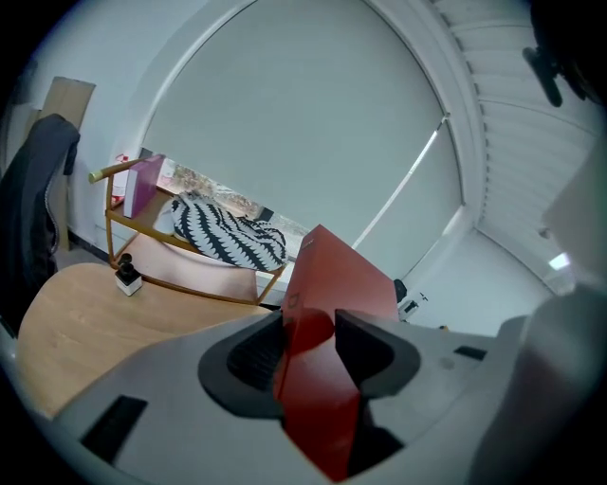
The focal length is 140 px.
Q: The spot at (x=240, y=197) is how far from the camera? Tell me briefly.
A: The camera sees the spot at (x=240, y=197) at a depth of 37.7 inches.
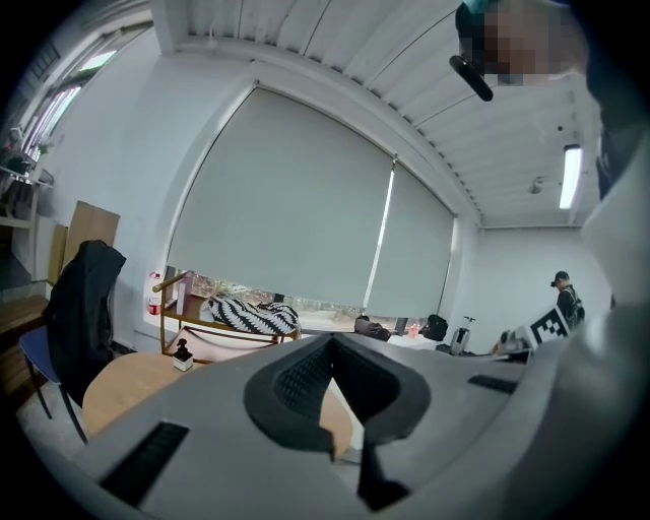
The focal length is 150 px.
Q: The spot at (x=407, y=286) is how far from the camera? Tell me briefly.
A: The camera sees the spot at (x=407, y=286) at a depth of 69.8 inches.
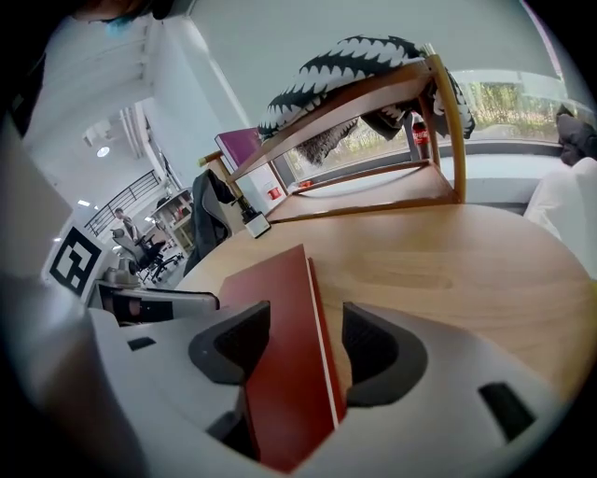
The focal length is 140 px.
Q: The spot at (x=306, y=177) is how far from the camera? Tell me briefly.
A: The camera sees the spot at (x=306, y=177) at a depth of 41.5 inches.
